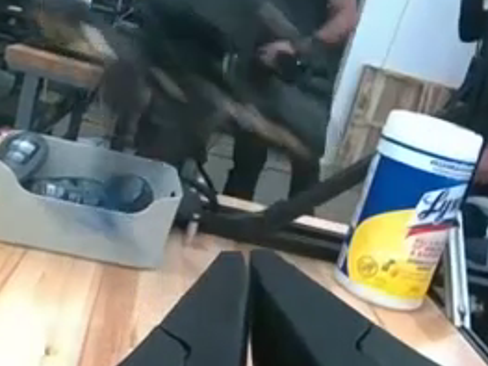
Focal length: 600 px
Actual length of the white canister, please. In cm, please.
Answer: 22.0
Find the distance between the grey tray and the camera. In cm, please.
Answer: 64.3
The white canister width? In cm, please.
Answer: 10.8
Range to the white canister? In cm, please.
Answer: 66.3
